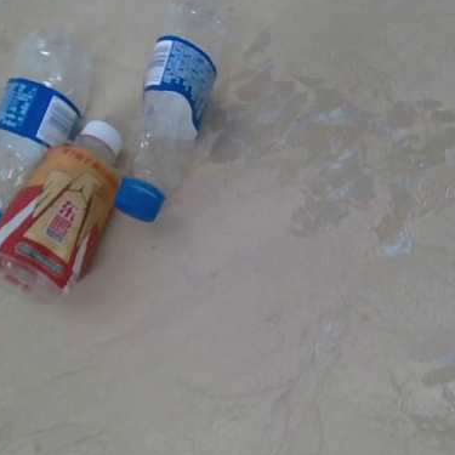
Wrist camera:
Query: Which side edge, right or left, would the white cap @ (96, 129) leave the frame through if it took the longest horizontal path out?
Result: Right
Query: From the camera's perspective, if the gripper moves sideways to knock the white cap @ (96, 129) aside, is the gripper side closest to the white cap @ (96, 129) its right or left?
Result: Left
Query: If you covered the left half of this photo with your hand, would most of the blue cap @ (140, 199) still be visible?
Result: No
